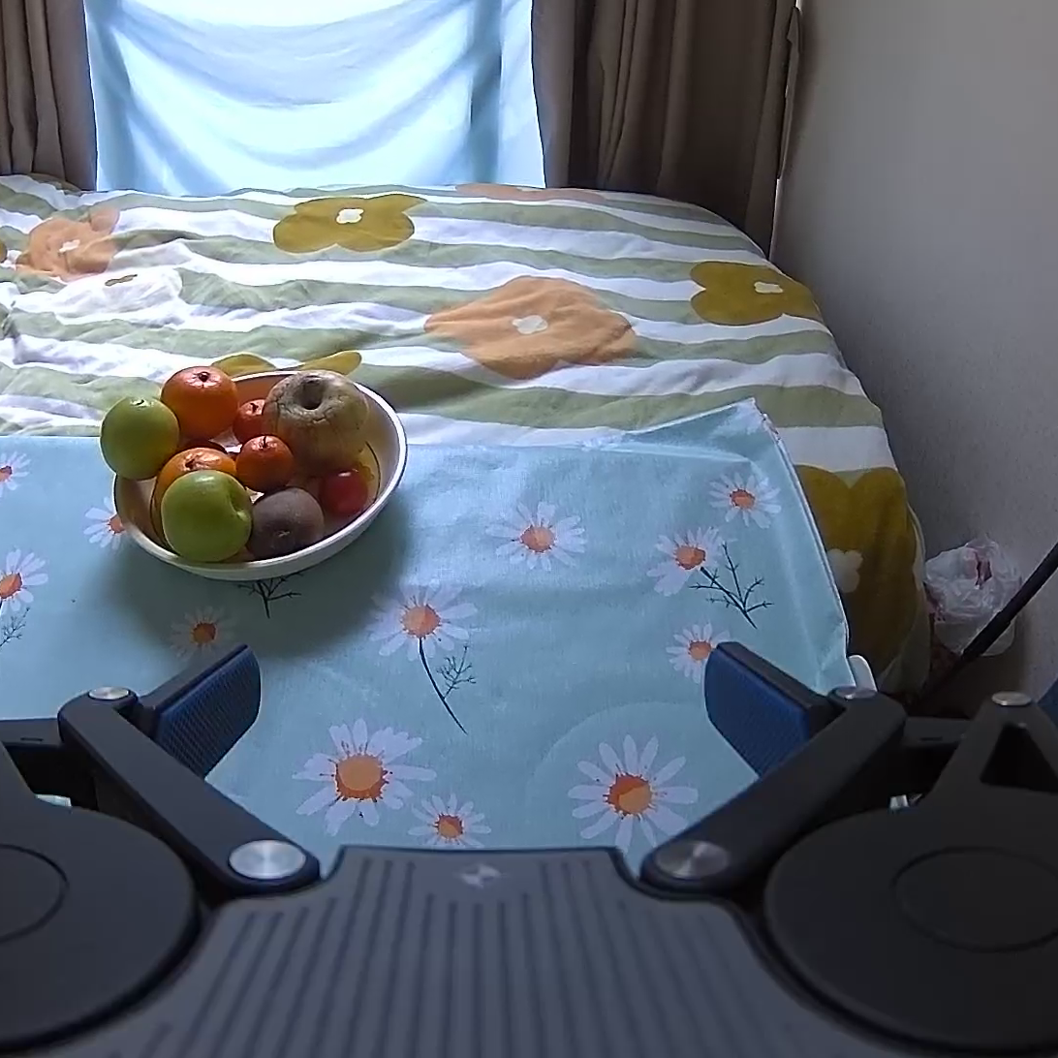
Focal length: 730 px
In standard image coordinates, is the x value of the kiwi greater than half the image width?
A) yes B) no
B)

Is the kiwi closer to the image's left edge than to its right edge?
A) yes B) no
A)

